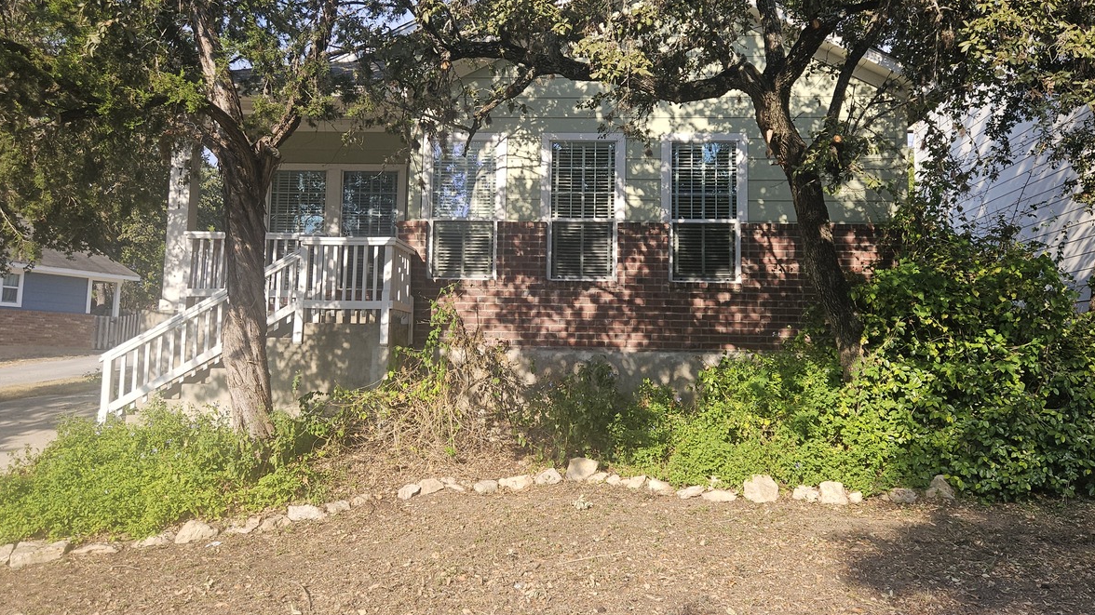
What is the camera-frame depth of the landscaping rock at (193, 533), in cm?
699.6
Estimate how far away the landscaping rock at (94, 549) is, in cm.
674.2
